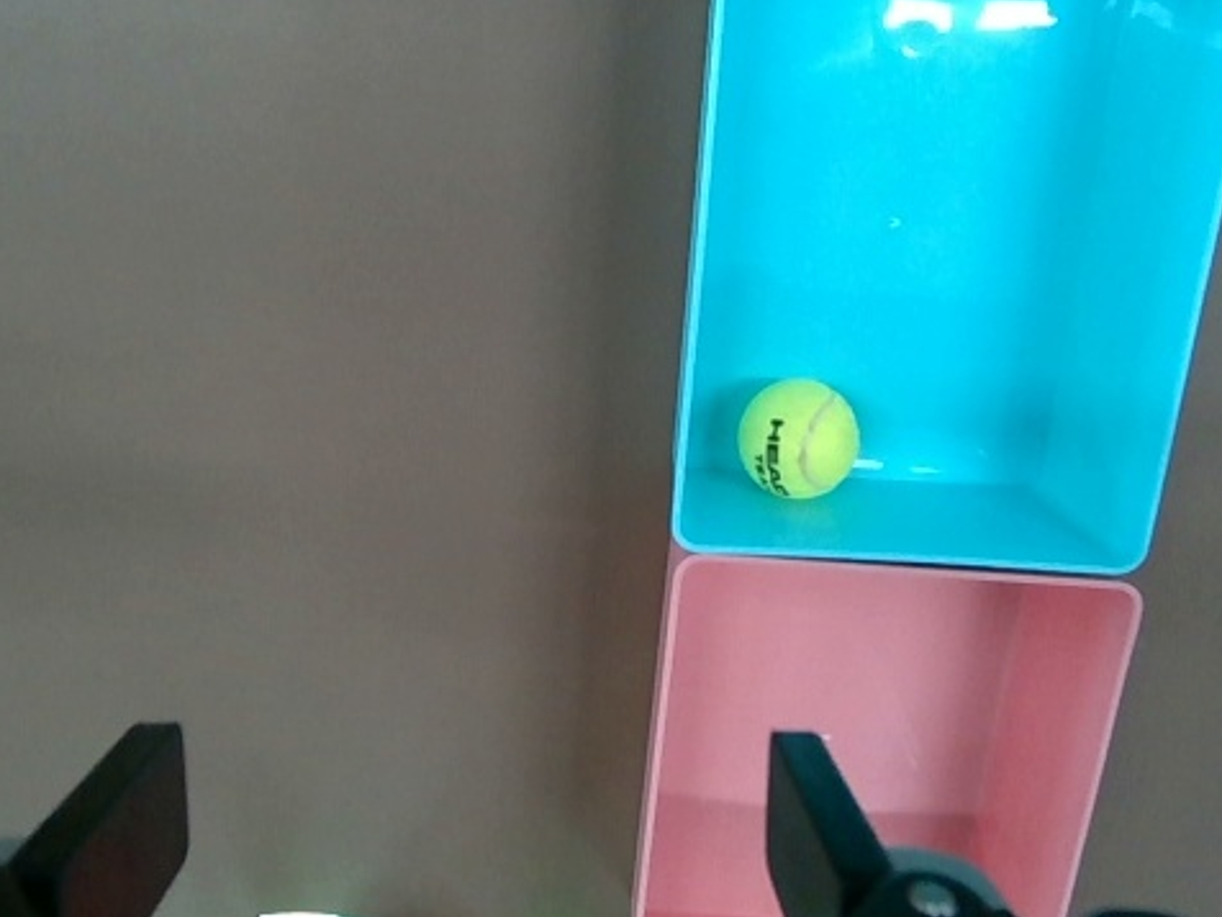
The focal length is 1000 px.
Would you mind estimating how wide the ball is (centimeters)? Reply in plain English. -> I'd say 6.6 centimeters.
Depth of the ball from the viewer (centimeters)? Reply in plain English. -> 54.7 centimeters.
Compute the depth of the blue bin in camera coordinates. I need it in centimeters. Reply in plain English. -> Somewhere near 54.9 centimeters.
